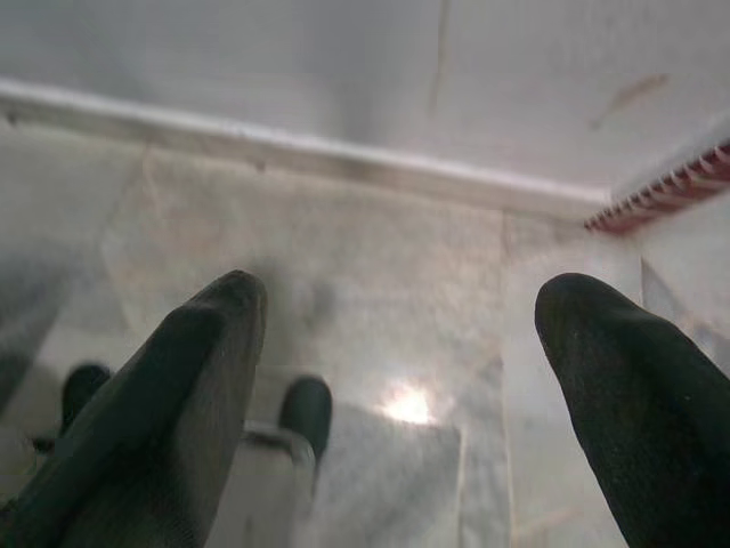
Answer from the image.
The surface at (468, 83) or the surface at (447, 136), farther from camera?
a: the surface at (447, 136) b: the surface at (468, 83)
a
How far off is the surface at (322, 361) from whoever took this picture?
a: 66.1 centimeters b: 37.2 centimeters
a
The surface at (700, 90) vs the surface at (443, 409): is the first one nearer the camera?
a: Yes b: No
a
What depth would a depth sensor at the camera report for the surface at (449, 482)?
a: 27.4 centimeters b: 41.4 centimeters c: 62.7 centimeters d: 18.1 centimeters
c
